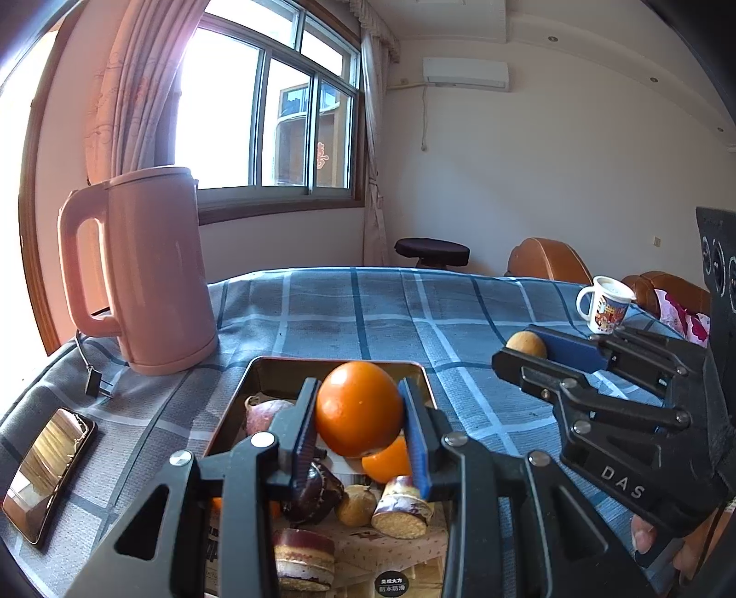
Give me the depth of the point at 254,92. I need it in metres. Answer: around 1.067m
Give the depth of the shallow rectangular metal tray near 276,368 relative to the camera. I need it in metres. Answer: around 0.237m
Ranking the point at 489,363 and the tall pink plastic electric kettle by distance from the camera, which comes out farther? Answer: the point at 489,363
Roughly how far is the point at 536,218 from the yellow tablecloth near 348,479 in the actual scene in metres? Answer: not in the image
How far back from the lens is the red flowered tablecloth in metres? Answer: no red flowered tablecloth in this image
